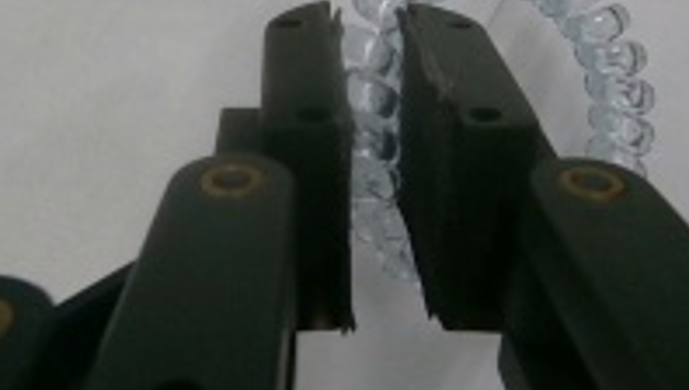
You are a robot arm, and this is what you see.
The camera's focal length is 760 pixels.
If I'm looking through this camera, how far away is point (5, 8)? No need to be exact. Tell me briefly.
Looks like 12 cm.
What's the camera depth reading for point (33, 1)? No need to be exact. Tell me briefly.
Estimated at 12 cm.
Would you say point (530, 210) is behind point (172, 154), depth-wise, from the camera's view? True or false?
False.
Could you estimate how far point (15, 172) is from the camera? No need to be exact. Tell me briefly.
About 12 cm.
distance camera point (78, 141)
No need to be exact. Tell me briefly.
About 13 cm from the camera.
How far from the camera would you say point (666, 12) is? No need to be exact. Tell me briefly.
14 cm.
